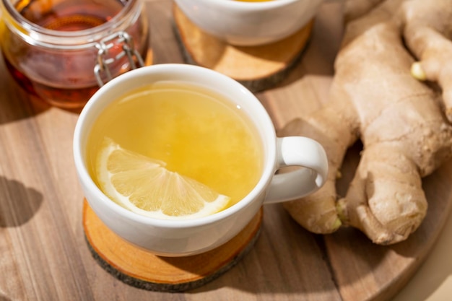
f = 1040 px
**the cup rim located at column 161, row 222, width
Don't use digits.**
Ten centimetres

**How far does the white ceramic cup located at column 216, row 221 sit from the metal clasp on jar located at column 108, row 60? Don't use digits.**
Fourteen centimetres

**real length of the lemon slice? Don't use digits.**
Six centimetres

